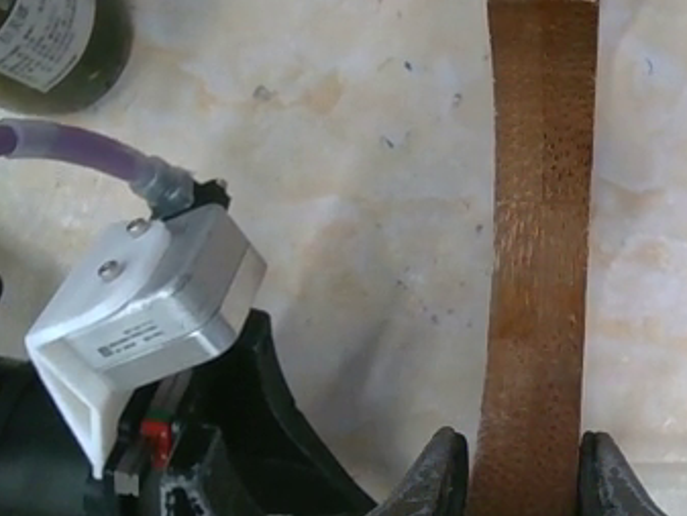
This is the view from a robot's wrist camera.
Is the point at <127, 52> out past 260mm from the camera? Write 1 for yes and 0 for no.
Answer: 1
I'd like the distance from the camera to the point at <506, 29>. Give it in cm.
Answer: 12.3cm
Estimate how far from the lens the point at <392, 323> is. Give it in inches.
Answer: 15.1in
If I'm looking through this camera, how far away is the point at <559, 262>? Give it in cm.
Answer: 12.6cm
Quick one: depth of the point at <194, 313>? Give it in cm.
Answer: 23.5cm
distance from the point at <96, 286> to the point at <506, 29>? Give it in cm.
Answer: 14.9cm
